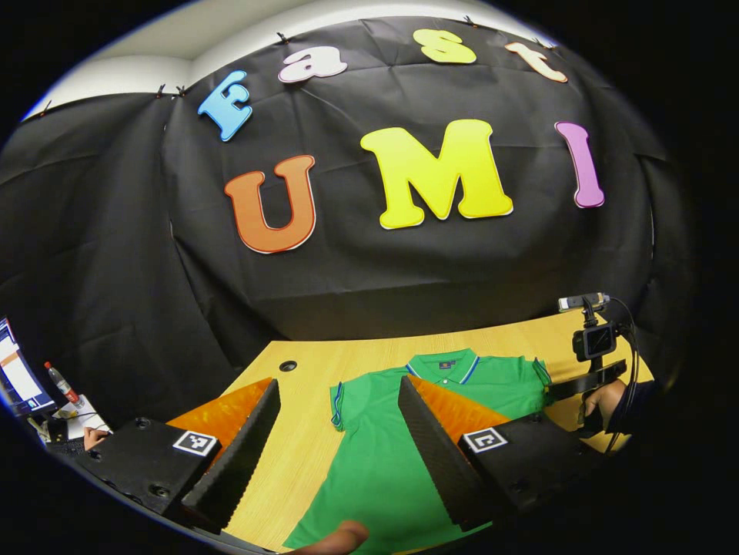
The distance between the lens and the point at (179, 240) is 64.0 cm.
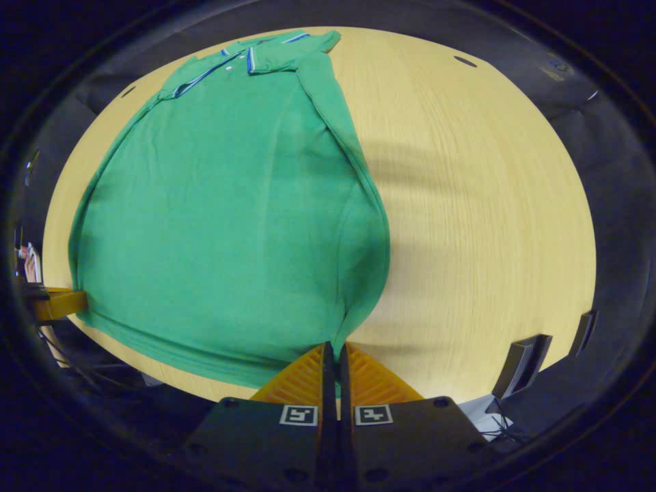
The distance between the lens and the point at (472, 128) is 17.2 cm.
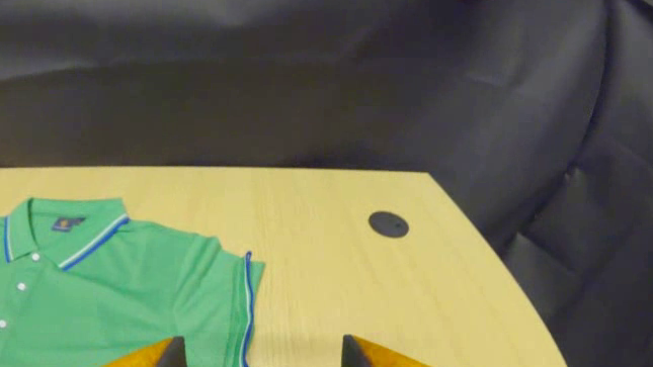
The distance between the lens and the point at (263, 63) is 40.0 cm.
